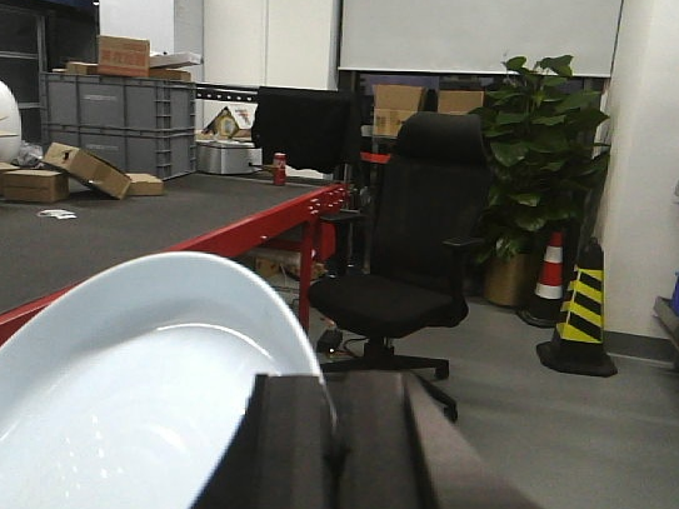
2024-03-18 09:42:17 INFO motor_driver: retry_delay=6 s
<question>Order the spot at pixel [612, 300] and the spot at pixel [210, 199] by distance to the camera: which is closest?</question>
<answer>The spot at pixel [210, 199].</answer>
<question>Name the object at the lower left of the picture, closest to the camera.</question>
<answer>It is a white plate.</answer>
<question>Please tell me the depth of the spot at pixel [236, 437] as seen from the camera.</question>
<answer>0.10 m.</answer>
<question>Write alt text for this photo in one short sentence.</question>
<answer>A gripper holds up a dish in a workshop with a desk, an office chair and a leafy plant behind it.</answer>
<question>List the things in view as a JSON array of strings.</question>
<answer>["plate", "gripper", "office chair", "table", "cardboard boxes", "plastic crates", "red can", "potted plant", "traffic cones"]</answer>
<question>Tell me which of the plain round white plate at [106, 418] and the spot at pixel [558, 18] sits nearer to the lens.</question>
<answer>The plain round white plate at [106, 418].</answer>
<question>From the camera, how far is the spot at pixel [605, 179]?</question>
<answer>3.38 m.</answer>
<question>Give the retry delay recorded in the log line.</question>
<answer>6 s</answer>
